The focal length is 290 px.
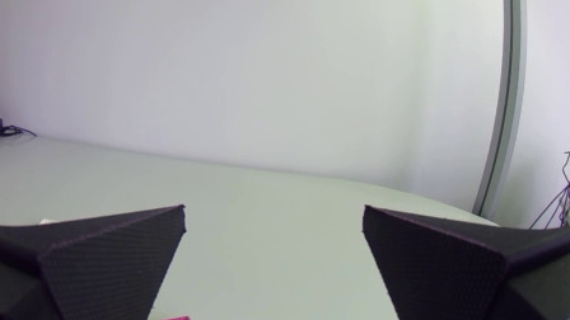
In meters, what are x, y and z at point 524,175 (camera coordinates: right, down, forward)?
(0.937, 0.083, 0.845)

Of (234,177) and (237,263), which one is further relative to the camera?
(234,177)

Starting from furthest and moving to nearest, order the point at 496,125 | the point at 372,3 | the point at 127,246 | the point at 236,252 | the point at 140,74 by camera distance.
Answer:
1. the point at 140,74
2. the point at 372,3
3. the point at 496,125
4. the point at 236,252
5. the point at 127,246

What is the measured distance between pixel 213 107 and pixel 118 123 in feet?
1.017

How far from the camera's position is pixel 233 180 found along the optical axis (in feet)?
2.261

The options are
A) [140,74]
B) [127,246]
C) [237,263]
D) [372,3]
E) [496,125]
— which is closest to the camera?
[127,246]

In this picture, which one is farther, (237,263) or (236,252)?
(236,252)

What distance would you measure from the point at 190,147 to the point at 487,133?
93.7cm

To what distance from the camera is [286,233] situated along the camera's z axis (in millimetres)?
479

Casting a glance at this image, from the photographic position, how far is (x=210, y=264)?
36.5 centimetres

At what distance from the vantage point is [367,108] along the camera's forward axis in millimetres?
765

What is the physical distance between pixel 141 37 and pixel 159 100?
0.640 feet

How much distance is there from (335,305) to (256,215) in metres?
0.253

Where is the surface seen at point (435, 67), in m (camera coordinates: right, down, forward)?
(0.441, -0.260, 0.732)

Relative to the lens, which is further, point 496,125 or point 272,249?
point 496,125

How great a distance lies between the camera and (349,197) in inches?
26.22

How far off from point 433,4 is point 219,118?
0.709 m

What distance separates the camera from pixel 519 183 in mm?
853

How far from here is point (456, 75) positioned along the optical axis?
73.6 centimetres

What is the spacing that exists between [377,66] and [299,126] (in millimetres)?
271

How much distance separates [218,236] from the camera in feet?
1.441

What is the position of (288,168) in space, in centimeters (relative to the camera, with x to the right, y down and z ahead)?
(0.9, 2.3, 81.2)

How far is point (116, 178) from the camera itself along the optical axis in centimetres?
58.2
